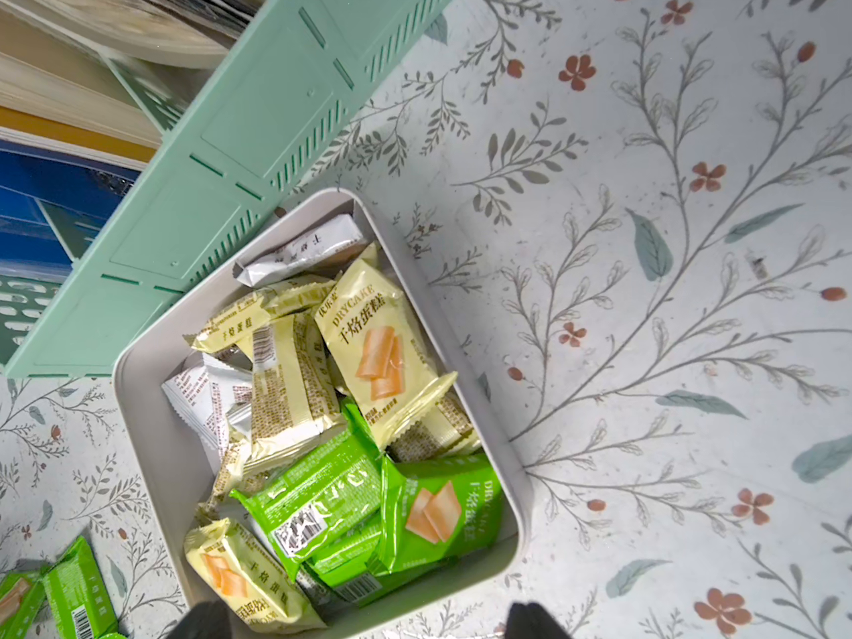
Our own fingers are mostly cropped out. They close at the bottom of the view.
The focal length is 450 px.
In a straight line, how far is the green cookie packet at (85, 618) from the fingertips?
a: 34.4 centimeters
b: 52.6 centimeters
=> a
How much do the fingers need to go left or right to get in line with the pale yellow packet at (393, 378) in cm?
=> Right: 0.8 centimeters.
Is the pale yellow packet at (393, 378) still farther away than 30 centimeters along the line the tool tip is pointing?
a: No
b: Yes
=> a
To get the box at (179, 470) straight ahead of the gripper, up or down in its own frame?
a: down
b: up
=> a
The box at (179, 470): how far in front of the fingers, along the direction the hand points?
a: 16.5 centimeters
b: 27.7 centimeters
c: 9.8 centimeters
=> a
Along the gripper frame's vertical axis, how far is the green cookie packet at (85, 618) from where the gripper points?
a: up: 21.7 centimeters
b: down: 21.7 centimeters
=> b
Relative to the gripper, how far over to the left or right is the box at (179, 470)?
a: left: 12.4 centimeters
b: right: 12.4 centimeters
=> a
